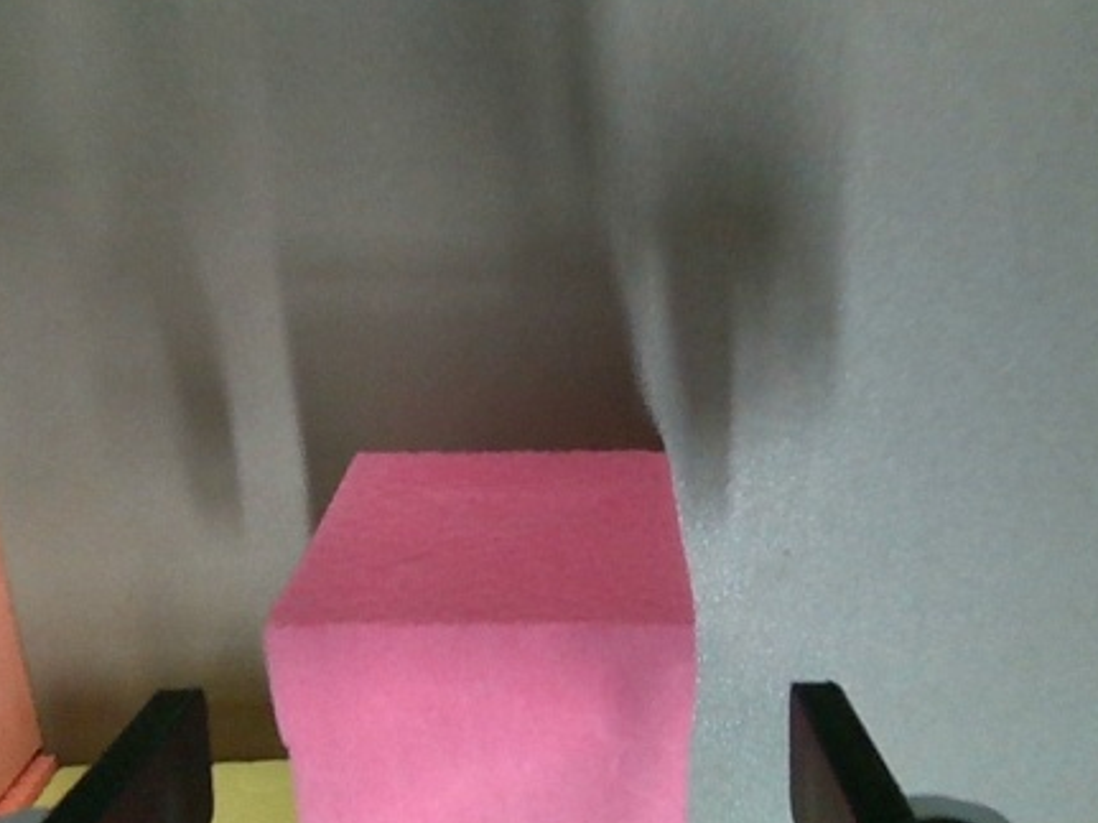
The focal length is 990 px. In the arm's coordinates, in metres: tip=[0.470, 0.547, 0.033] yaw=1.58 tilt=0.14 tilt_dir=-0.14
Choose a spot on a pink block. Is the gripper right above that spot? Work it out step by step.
Pink block: at (490, 704)
Where the gripper would land: (502, 696)
Error right in the picture ≈ 0.001 m
Error up in the picture ≈ 0.019 m
Picture right, in the arm's axes = (cos(yaw), sin(yaw)) = (cos(1.58), sin(1.58)) = (-0.009, 1.000)
Picture up, in the arm's axes = (-sin(yaw), cos(yaw)) = (-1.000, -0.009)
Move = error right × picture right + error up × picture up = 0.001 × (-0.009, 1.000) + 0.019 × (-1.000, -0.009) = (-0.019, 0.001) m
Target = tip + move = (0.470, 0.547) + (-0.019, 0.001) = (0.451, 0.548) m
Length of the move = √((-0.019)² + 0.001²) = 0.019 m
Lined up (within 0.02 m)? 0.019 < 0.02, so yes
